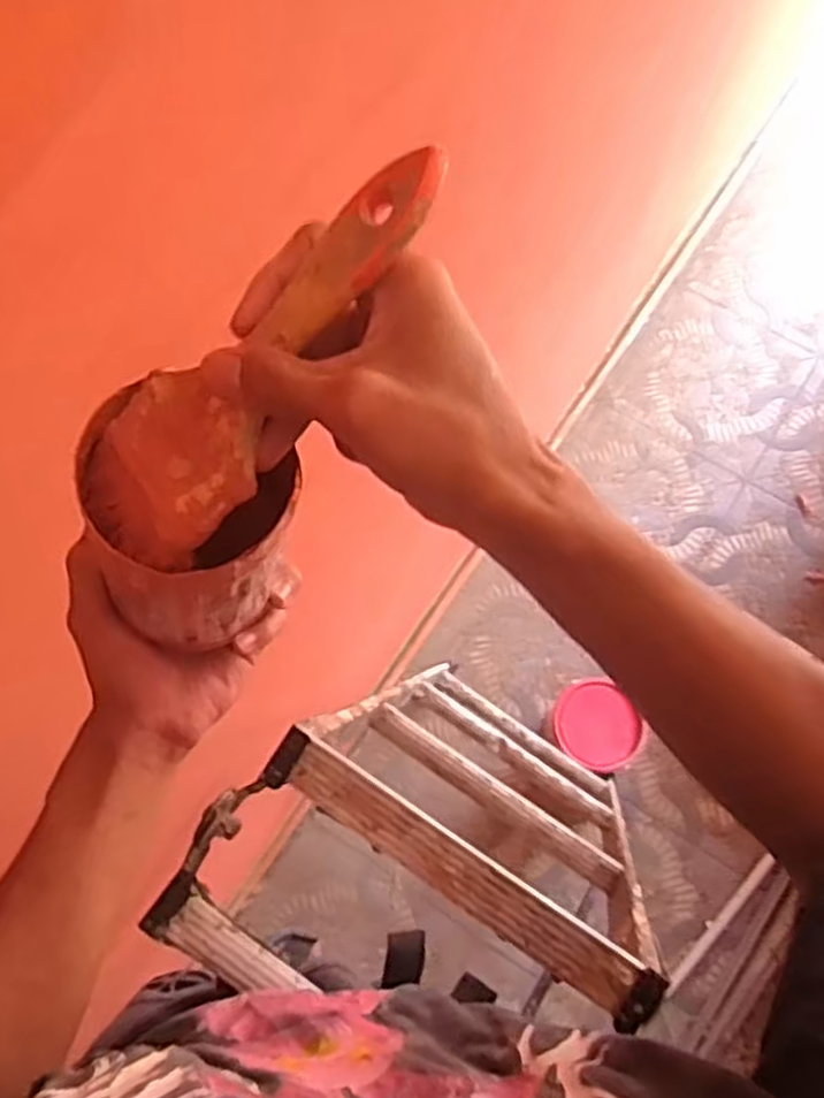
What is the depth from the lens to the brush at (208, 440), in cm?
31.3
